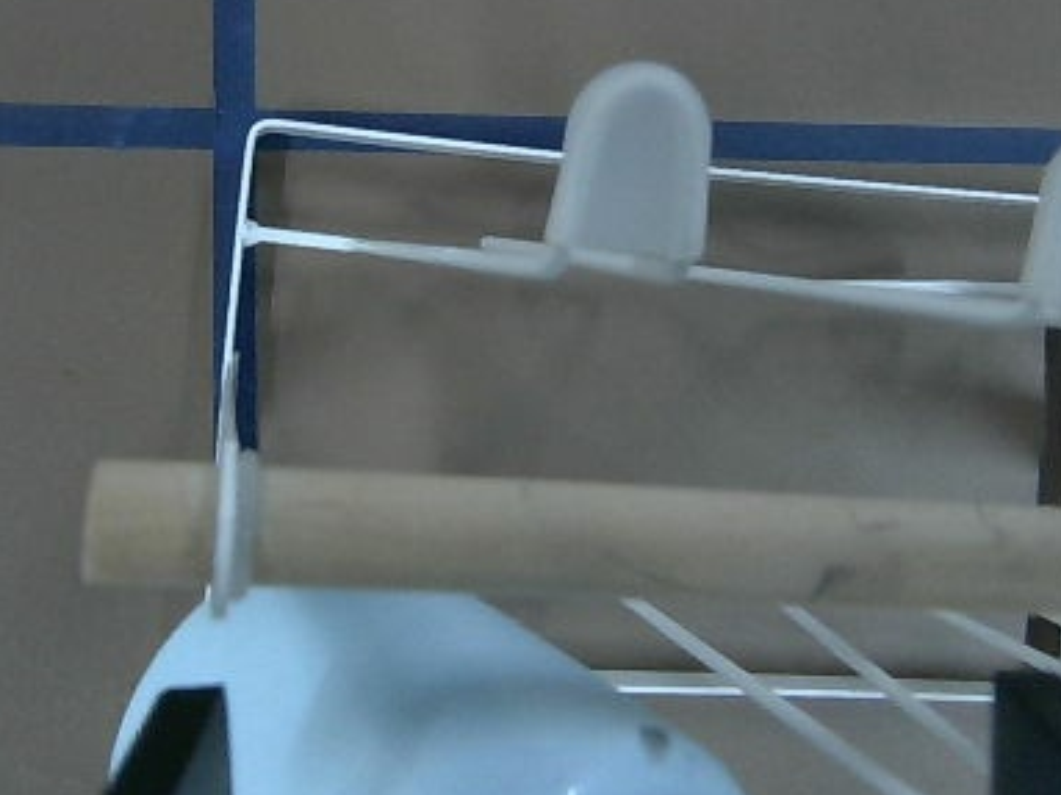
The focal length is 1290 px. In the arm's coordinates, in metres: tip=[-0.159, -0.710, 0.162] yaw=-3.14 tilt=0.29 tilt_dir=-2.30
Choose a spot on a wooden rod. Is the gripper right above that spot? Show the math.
Wooden rod: pixel (724, 538)
Spot straight below the gripper: (531, 644)
Gap right in the image ~ 0.011 m
Gap up in the image ~ 0.022 m
Image right, in the arm's axes = (cos(yaw), sin(yaw)) = (cos(-3.14), sin(-3.14)) = (-1.000, -0.002)
Image up, in the arm's axes = (-sin(yaw), cos(yaw)) = (0.002, -1.000)
Move = gap right * image right + gap up * image up = 0.011 * (-1.000, -0.002) + 0.022 * (0.002, -1.000) = (-0.011, -0.022) m
Target = tip + move = (-0.159, -0.710) + (-0.011, -0.022) = (-0.170, -0.732) m
Distance to move = sqrt((-0.011)**2 + (-0.022)**2) = 0.025 m
Lined up (within 0.02 m)? 0.025 >= 0.02, so no
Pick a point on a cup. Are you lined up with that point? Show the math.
Cup: pixel (447, 774)
Spot straight below the gripper: (531, 644)
Gap right in the image ~ -0.016 m
Gap up in the image ~ -0.013 m
Image right, in the arm's axes = (cos(yaw), sin(yaw)) = (cos(-3.14), sin(-3.14)) = (-1.000, -0.002)
Image up, in the arm's axes = (-sin(yaw), cos(yaw)) = (0.002, -1.000)
Move = gap right * image right + gap up * image up = -0.016 * (-1.000, -0.002) + (-0.013) * (0.002, -1.000) = (0.016, 0.013) m
Target = tip + move = (-0.159, -0.710) + (0.016, 0.013) = (-0.143, -0.697) m
Distance to move = sqrt(0.016**2 + 0.013**2) = 0.021 m
Lined up (within 0.02 m)? 0.021 >= 0.02, so no
